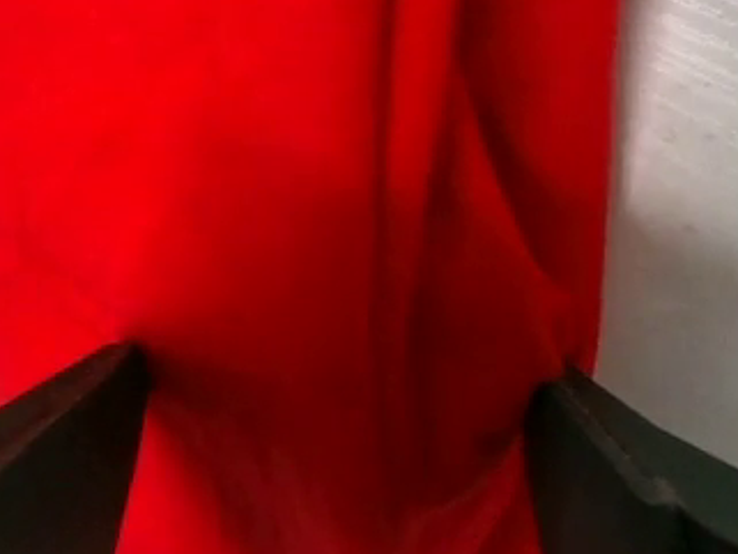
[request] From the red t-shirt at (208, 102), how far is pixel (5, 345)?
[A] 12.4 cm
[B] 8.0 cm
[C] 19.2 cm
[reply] [B]
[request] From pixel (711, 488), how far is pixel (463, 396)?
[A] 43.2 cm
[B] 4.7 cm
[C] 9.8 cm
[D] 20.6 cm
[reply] [B]
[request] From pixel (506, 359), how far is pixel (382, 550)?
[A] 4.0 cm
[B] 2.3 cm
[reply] [A]
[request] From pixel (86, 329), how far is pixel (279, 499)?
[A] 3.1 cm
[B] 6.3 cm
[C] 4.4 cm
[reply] [C]
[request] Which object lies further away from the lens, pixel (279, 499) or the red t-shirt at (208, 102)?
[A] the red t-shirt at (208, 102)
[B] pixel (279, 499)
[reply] [B]
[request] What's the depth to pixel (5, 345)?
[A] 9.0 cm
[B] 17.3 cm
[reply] [B]
